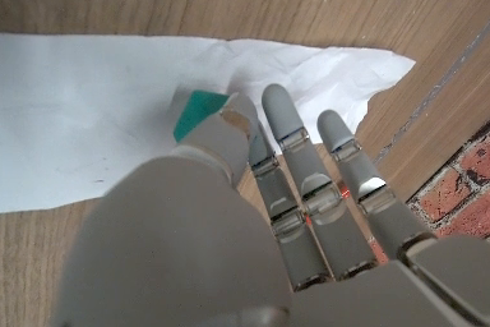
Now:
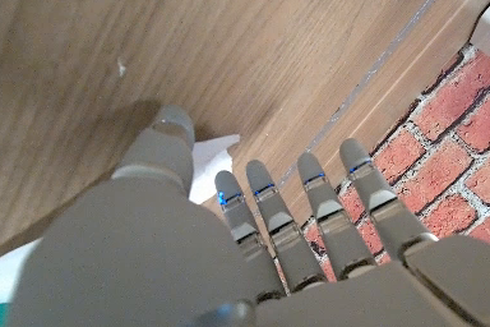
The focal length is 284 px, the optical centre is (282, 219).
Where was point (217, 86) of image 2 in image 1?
out of view
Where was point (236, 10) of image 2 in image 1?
out of view
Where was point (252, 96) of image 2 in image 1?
out of view
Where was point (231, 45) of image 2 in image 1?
out of view
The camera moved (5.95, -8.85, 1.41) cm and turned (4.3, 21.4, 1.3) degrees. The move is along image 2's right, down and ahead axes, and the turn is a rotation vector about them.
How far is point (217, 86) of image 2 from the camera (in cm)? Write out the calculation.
Same point in image 1: out of view, so can't triangulate
Estimated depth: about 15.6 cm
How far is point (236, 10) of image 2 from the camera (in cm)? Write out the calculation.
Same point in image 1: out of view, so can't triangulate
Estimated depth: about 13.2 cm
